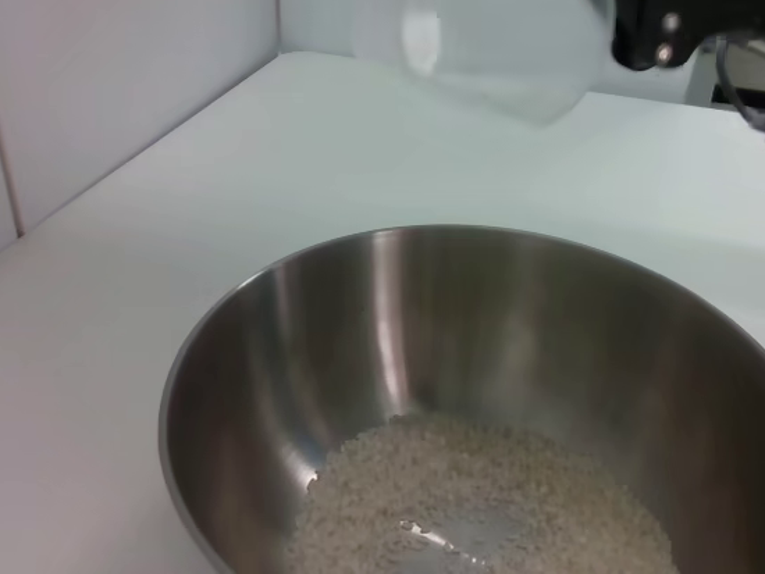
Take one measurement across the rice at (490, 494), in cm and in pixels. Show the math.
Real span ≈ 13.5 cm
Opposite edges: (308, 494), (629, 494)
Apparent span = 629 − 308 = 321 px
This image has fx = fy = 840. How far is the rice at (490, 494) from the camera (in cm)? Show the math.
Distance from the camera = focal length × real span ÷ apparent span = 840 × 13.5 ÷ 321 = 35.3 cm
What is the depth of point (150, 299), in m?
0.492
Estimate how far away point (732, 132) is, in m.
0.710
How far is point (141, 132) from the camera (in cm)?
65.0
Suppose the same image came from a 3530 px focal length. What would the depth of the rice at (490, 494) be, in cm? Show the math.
Distance from the camera = focal length × real span ÷ apparent span = 3530 × 13.5 ÷ 321 = 148.5 cm
